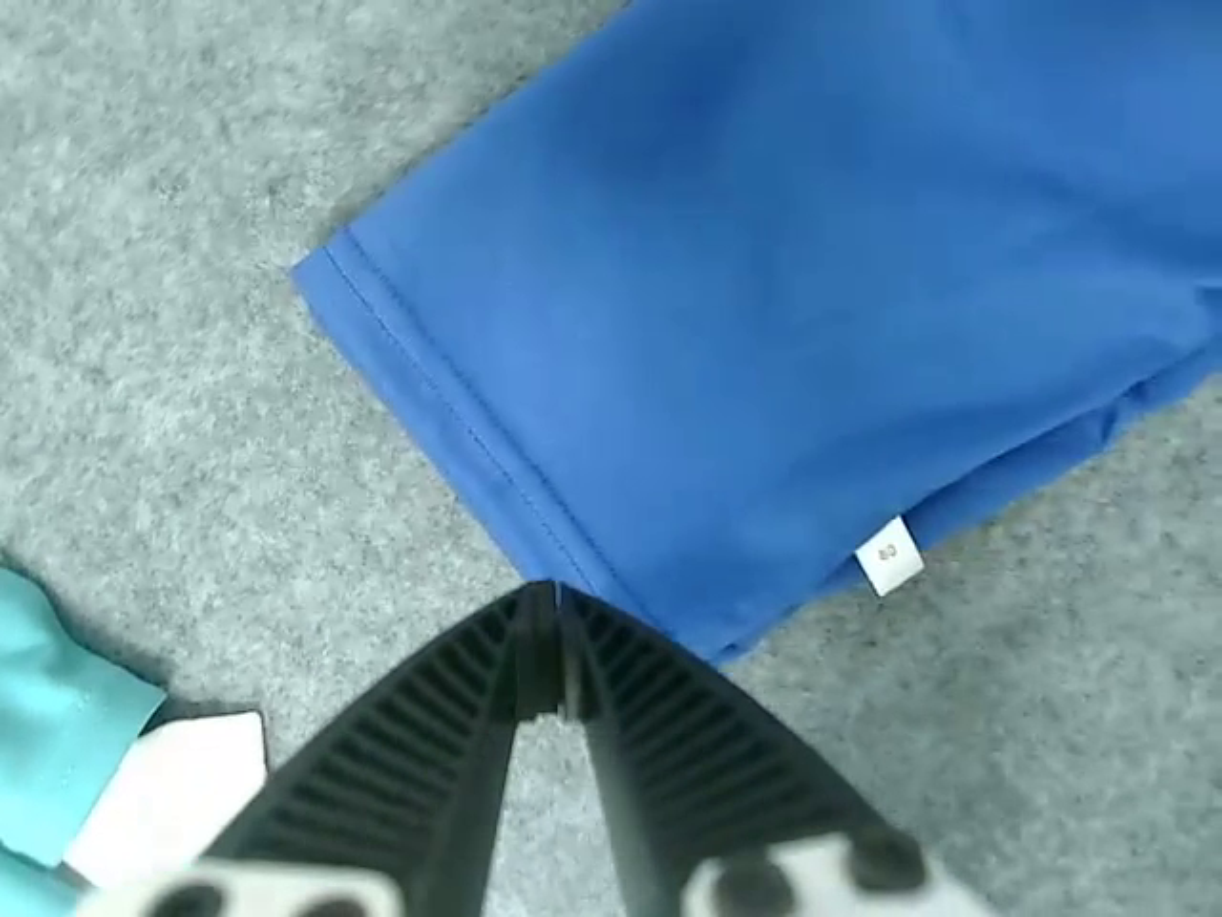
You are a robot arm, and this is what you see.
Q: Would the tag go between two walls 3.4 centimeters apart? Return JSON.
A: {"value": true}
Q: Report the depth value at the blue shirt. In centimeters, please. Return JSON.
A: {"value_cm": 21.5}
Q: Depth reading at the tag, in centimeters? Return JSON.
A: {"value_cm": 22.8}
